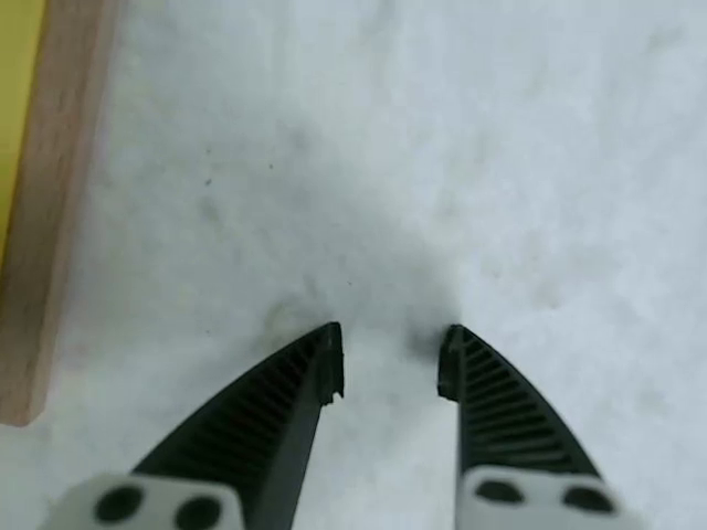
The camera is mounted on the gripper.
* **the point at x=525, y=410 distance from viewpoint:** 96mm
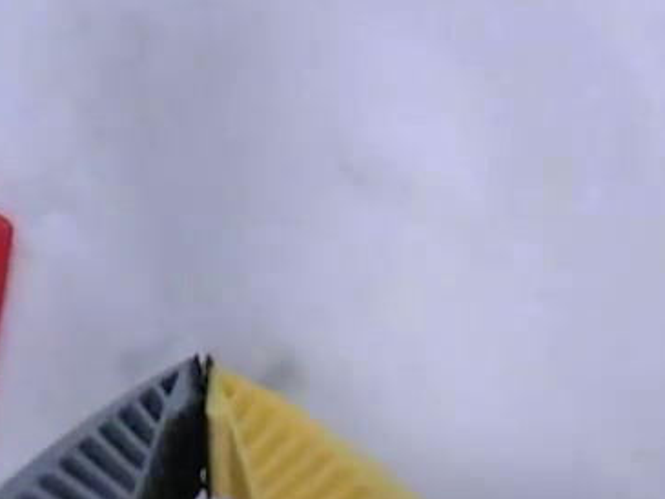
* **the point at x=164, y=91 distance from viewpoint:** 138mm
